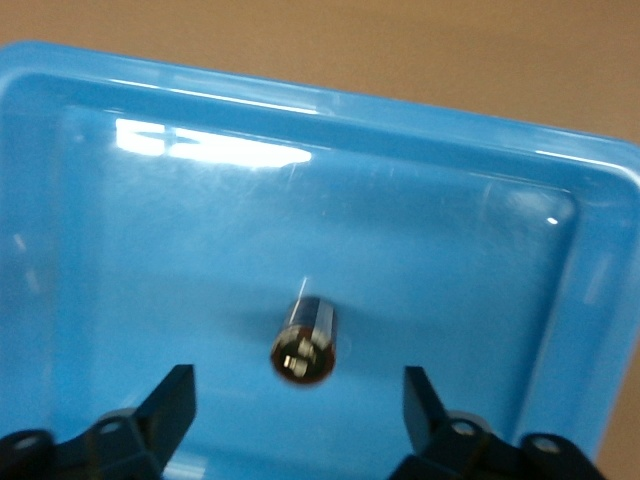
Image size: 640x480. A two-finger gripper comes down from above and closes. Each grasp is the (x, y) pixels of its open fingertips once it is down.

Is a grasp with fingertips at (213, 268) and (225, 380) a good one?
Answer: No

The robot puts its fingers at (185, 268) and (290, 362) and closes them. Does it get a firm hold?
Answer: No

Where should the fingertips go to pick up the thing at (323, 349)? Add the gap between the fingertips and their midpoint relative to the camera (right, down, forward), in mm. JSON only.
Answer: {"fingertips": [[258, 323], [355, 344]], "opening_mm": 51, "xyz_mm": [-8, 46, 200]}

